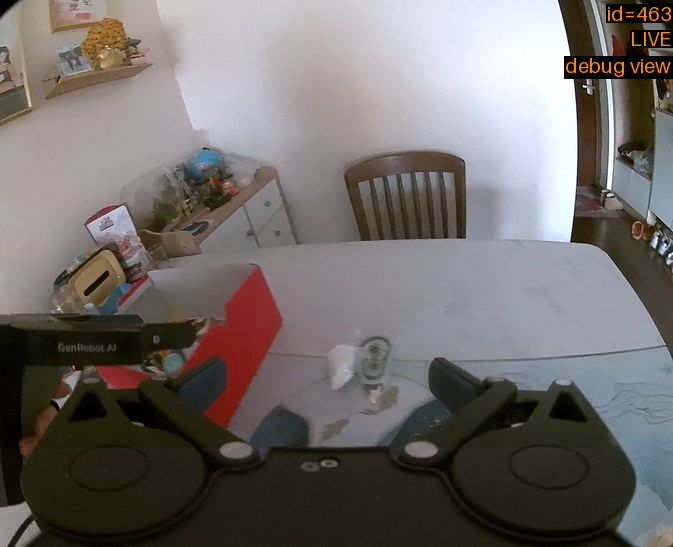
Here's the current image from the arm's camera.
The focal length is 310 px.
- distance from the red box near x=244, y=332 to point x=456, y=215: 0.963 meters
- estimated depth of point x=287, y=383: 0.385 meters
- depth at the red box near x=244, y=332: 0.390 meters
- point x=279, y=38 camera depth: 0.900 meters
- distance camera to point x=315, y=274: 0.579 meters
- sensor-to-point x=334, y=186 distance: 1.252 meters
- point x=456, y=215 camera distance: 1.085 meters
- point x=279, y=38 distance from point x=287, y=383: 1.196 meters
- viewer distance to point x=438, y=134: 1.014 meters
